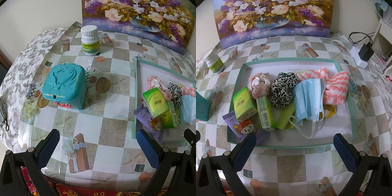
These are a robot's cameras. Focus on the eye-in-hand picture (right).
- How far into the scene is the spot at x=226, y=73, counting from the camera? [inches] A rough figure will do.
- ~11in
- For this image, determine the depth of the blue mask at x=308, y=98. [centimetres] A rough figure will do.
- ~18cm
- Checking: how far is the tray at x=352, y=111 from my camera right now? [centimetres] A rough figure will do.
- ~19cm
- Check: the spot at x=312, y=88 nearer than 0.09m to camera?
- No
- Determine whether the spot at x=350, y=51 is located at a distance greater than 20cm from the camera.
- Yes
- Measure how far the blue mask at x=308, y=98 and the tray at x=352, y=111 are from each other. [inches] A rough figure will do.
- ~5in
